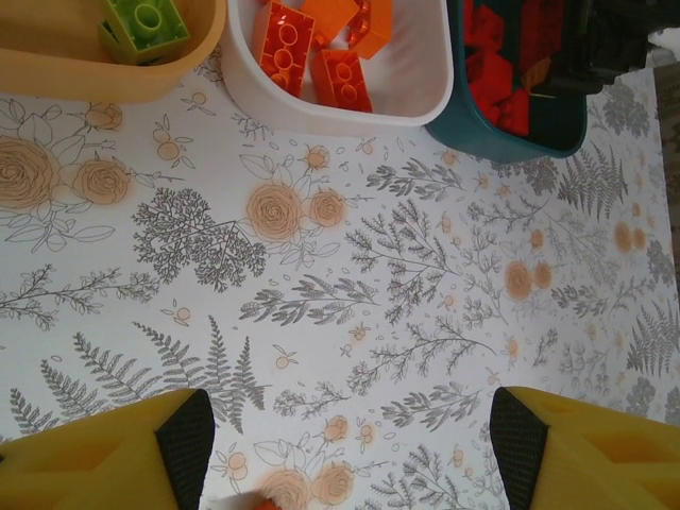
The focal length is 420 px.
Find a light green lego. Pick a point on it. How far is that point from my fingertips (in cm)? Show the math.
Where the fingertips would meet: at (351, 407), depth ≈ 9.4 cm
Light green lego: at (142, 32), depth ≈ 21.5 cm
Ahead = object depth - fingertip depth = 21.5 - 9.4 = 12.1 cm
Right of the fingertips ≈ -10.7 cm
Down from the fingertips ≈ -15.2 cm
Total distance = √(ahead² + right² + down²) = √(12.1² + (-10.7)² + (-15.2)²) = 22.2 cm
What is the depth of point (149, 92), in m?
0.225
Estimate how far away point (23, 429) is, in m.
0.210
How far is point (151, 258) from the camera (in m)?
0.248
